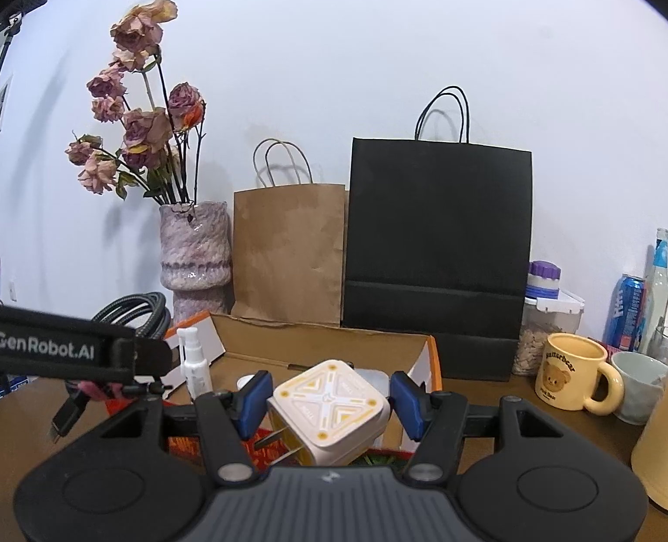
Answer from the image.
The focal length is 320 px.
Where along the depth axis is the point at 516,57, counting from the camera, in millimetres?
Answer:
Approx. 428 millimetres
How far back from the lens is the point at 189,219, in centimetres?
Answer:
Approx. 48.5 centimetres
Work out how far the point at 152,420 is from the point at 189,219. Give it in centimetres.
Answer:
Approx. 47.4 centimetres
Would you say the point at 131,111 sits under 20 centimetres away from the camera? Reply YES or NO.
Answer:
NO
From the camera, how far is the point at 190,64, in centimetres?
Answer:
Approx. 57.4 centimetres
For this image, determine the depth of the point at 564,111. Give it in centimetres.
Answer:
Approx. 42.4 centimetres
